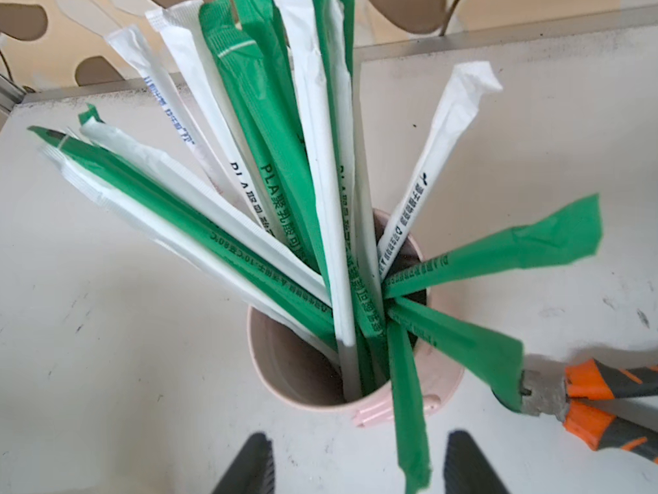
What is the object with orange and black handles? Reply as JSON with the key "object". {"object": "pliers"}
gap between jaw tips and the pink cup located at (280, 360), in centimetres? 13.4 cm.
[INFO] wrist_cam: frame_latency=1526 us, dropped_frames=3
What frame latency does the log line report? 1526 us
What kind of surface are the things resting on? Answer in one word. Table
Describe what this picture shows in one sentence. A pink cup full of green and white paper-wrapped straws stands on a pale surface, with an orange and black handled tool to the right and the dark tips of a gripper at the bottom edge.
